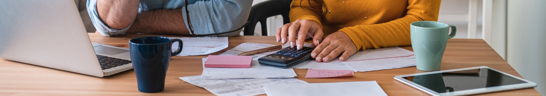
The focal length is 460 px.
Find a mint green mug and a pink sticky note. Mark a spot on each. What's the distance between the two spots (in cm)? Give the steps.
Mint green mug: pixel (430, 43), depth ≈ 91.7 cm
Pink sticky note: pixel (327, 73), depth ≈ 91.9 cm
Gap in the image plane ≈ 21.2 cm
Depth gap = 91.9 − 91.7 = 0.2 cm
Straight-line distance = √(gap in the image plane² + depth gap²) = √(21.2² + 0.2²) = 21.2 cm
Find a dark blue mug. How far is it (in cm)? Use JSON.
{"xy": [152, 61], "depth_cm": 75.1}
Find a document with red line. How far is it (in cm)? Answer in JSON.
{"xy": [381, 59], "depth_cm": 106.1}
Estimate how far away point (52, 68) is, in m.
0.957
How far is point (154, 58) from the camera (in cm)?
75.1
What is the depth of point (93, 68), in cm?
87.2
